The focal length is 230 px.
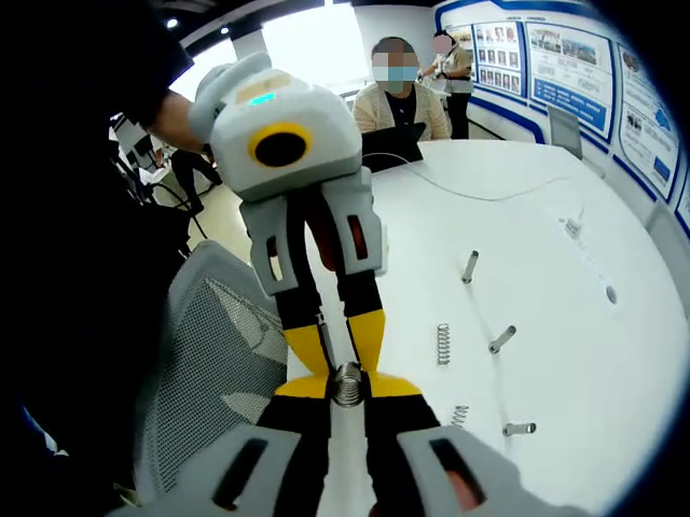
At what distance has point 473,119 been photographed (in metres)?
2.701

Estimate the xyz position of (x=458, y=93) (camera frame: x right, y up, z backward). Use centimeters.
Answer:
(111.9, 178.0, -161.1)

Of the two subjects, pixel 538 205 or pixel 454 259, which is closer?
pixel 454 259

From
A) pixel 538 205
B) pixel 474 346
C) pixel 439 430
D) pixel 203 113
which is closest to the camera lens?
pixel 439 430

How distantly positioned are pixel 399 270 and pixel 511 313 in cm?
18.7

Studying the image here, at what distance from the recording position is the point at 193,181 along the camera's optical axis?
2.321m

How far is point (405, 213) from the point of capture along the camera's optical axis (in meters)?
0.435

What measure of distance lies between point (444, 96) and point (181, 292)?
7.503 feet

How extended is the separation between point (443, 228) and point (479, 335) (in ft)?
0.688

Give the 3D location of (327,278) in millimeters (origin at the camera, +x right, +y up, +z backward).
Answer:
(-36, -19, -366)

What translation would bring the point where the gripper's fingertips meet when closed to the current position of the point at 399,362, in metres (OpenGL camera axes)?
(0.058, -0.056, -0.132)

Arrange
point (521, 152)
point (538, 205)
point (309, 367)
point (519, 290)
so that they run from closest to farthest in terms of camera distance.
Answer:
point (309, 367) → point (519, 290) → point (538, 205) → point (521, 152)

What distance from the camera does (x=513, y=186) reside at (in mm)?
440

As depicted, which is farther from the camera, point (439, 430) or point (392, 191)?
point (392, 191)

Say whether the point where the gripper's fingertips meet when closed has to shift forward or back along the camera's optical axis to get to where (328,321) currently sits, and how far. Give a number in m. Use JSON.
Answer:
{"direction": "forward", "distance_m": 0.189}

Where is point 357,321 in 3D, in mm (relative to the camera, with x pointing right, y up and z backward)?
(4, -30, -121)

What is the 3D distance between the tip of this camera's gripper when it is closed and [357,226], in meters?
0.085

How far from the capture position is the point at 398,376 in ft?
0.808

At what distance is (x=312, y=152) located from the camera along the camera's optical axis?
93 millimetres

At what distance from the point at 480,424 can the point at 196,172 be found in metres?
3.776

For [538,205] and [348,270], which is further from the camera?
[538,205]

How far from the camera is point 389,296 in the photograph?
12.67 inches

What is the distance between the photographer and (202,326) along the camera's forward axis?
234 mm

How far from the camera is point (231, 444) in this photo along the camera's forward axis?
4.5 cm

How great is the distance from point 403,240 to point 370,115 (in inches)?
29.04

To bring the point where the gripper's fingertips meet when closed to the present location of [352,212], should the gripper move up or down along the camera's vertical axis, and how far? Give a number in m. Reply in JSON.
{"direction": "up", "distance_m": 0.093}

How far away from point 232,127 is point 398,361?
278mm
